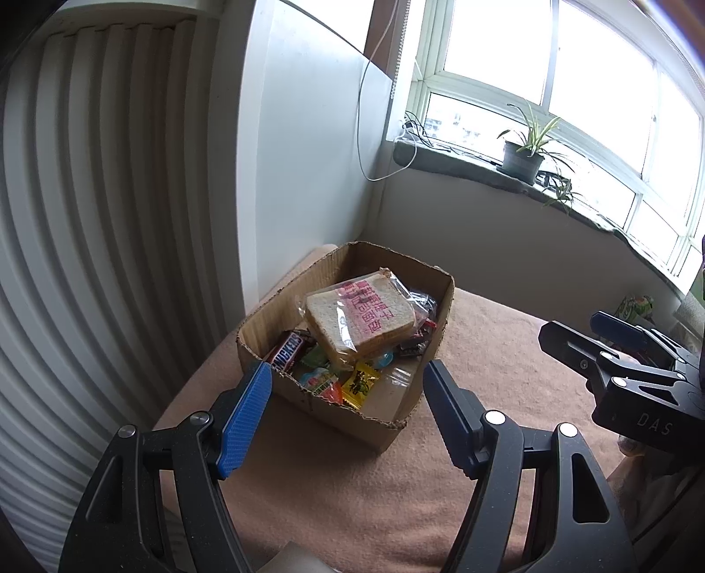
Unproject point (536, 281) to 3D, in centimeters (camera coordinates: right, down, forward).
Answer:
(66.8, -3.8, 78.6)

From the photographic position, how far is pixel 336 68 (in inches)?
12.55

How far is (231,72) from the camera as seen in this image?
16.3cm

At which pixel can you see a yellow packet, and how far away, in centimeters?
[360, 384], 25.8 centimeters

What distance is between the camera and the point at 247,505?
0.515 feet

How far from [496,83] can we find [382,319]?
1601 mm

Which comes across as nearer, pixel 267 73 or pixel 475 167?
pixel 267 73

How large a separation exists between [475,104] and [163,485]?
1.770 metres

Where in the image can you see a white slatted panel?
(87, 220)

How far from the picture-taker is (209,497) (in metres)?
0.044

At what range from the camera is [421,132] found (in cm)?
100.3

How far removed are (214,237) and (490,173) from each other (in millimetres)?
766

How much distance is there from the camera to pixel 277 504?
163 mm

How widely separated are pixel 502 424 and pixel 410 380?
0.225 metres

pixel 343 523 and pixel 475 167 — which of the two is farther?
pixel 475 167

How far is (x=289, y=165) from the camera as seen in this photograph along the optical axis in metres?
0.326

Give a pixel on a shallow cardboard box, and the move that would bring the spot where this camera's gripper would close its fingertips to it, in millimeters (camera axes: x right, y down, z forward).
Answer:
[379, 429], offset (24, 68, 53)

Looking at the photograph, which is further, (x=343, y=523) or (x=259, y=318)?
(x=259, y=318)

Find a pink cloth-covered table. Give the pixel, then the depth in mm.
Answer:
(335,493), 179 mm

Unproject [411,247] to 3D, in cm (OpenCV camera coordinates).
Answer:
(21.9, -15.5, 89.8)

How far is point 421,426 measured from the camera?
242mm
